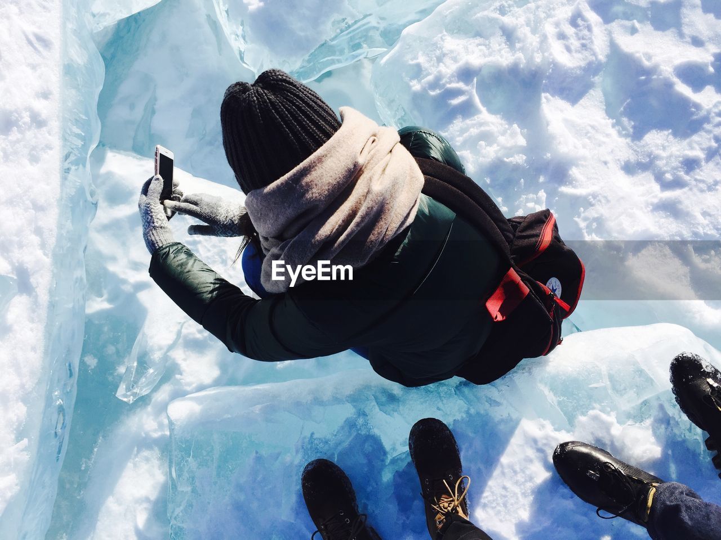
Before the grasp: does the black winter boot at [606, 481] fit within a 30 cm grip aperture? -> yes
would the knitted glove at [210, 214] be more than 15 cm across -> no
